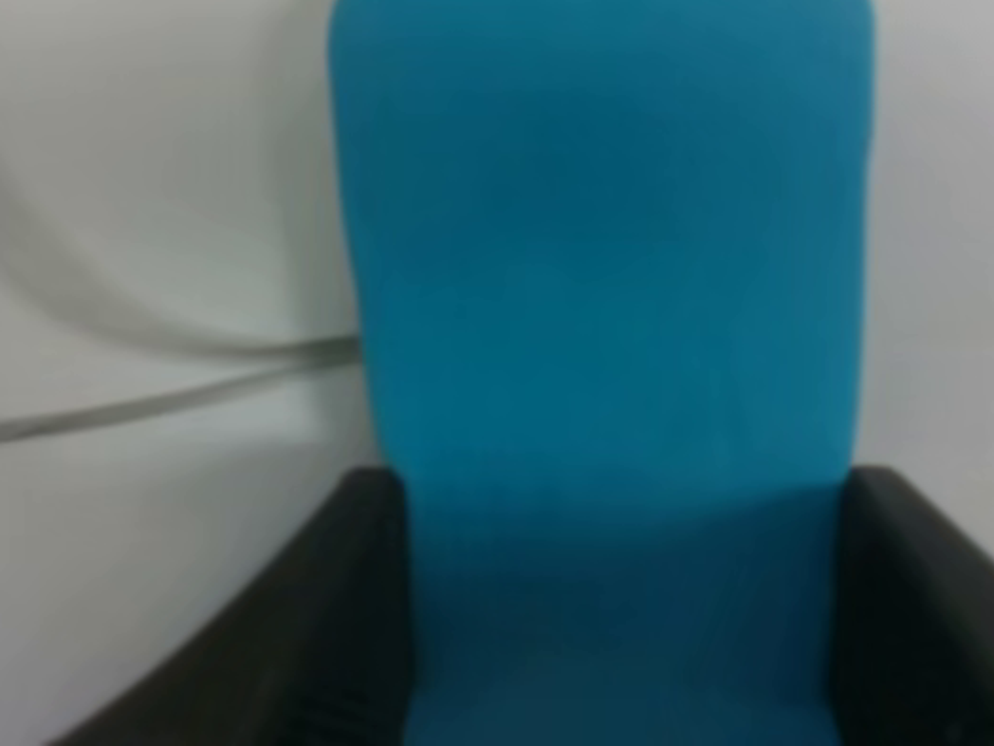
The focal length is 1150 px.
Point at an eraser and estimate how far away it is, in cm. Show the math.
Pixel: (602, 215)
Opposite edges: (363, 332), (860, 332)
Size in the image = 860 - 363 = 497 px
Real size ≈ 5.0 cm
Distance = focal length * real size / size in the image = 1150 * 5.0 / 497 = 11.6 cm
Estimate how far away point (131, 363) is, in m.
0.13
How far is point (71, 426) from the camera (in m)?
0.13
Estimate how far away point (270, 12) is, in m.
0.13
